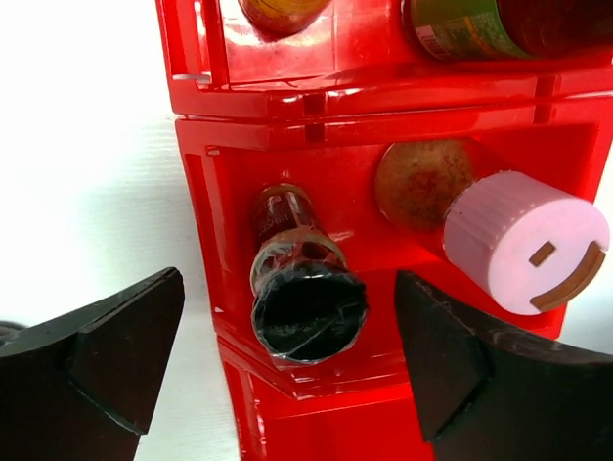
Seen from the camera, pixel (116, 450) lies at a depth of 9.7 cm.
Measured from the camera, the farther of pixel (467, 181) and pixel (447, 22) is pixel (467, 181).
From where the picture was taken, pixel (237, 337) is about 20.6 cm away.
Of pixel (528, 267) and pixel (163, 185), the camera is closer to pixel (528, 267).
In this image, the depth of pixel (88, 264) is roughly 22.5 cm.
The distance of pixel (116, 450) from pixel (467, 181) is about 21.5 cm.
